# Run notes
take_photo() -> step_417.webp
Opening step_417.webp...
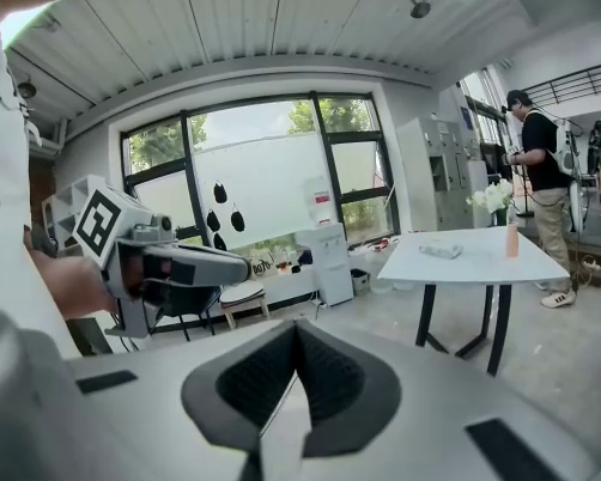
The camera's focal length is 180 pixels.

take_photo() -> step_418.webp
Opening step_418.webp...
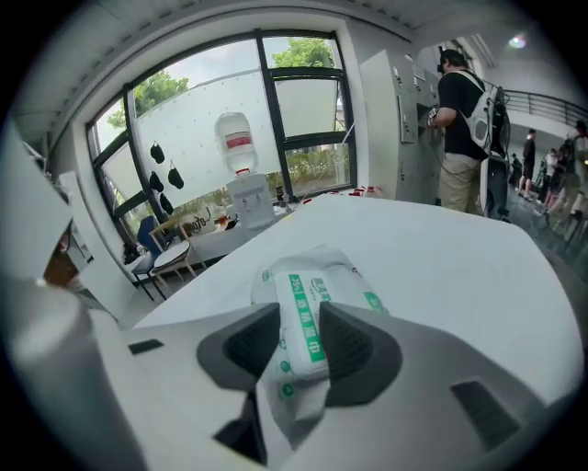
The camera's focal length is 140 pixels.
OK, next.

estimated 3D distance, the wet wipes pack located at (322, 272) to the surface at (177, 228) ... 1.84 m
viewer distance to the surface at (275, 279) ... 0.15 m
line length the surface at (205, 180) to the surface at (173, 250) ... 0.86 m
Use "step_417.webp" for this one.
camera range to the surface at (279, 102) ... 2.01 m
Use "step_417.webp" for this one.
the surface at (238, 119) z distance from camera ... 1.94 m
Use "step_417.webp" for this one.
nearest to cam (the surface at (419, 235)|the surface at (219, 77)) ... the surface at (419, 235)
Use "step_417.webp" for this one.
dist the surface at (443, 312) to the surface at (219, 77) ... 3.26 m
